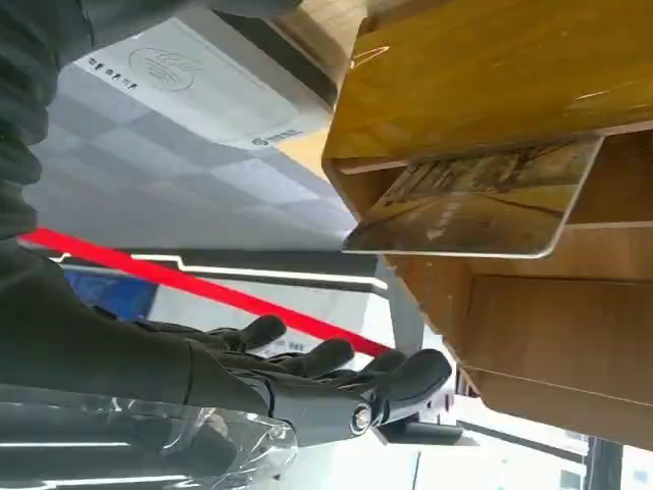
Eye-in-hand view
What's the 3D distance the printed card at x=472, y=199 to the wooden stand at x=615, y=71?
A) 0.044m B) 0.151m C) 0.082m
A
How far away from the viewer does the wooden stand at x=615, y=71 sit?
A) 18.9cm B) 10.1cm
B
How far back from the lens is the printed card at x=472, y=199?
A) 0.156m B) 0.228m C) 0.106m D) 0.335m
C
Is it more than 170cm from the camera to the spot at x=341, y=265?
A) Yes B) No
A
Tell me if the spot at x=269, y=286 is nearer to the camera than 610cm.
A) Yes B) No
A
